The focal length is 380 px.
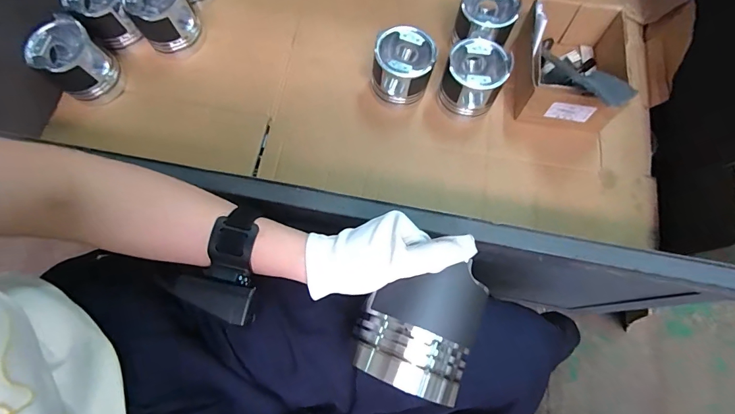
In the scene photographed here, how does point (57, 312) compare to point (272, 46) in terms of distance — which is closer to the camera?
point (57, 312)

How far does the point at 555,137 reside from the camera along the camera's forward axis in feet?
2.19

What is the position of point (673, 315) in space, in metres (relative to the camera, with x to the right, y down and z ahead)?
(0.795, 0.282, 0.995)

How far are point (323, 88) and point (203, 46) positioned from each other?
240 millimetres

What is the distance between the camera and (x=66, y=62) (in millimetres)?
624

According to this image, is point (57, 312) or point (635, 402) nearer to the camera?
point (57, 312)

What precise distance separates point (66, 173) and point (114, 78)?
48.8 cm

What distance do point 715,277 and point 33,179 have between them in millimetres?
582

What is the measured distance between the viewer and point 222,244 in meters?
0.31

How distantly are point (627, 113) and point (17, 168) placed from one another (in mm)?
828

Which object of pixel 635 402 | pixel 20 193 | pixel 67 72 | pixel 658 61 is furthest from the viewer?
pixel 635 402

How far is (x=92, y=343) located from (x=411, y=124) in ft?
1.77

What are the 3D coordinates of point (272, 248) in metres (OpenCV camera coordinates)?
(-0.079, 0.034, 0.316)

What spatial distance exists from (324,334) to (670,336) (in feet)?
3.39

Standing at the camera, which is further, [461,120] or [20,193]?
[461,120]

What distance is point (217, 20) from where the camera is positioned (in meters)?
0.74

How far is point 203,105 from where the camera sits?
2.198 feet

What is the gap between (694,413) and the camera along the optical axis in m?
0.92

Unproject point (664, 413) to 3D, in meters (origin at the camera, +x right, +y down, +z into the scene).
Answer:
(0.718, 0.499, 0.925)

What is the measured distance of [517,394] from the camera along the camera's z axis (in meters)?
0.38

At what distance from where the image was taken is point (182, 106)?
66.4 centimetres

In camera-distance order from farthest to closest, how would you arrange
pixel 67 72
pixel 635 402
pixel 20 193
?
pixel 635 402
pixel 67 72
pixel 20 193

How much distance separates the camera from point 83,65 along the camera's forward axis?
0.62 metres
